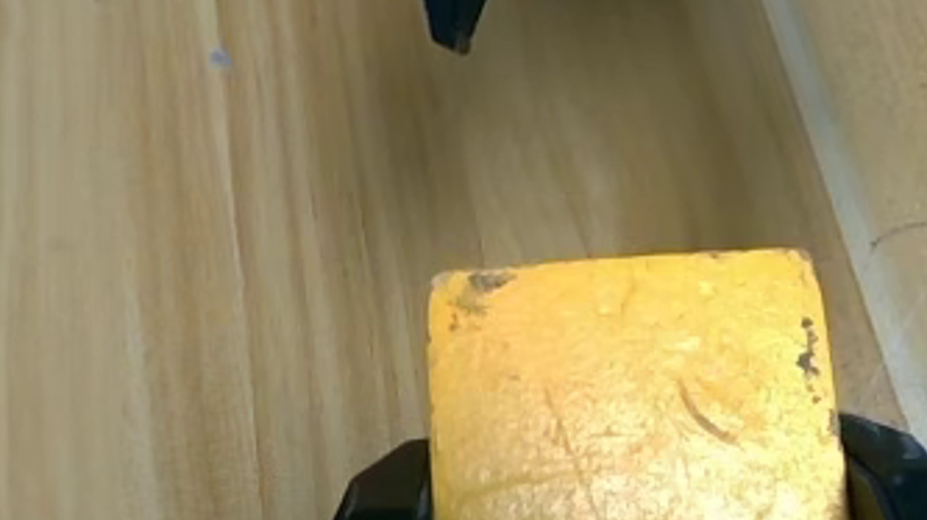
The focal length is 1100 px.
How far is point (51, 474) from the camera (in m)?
0.25
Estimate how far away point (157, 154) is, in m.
0.28
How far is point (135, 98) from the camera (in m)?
0.28
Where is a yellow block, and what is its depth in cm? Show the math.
Position in the image: (638, 471)
Endpoints: (432, 484), (843, 455)
Size in pixels = √((843 − 432)² + (484 − 455)²) = 412 px
True size ≈ 4.0 cm
Distance from the camera = focal length × true size / size in pixels = 1100 × 4.0 / 412 = 10.7 cm
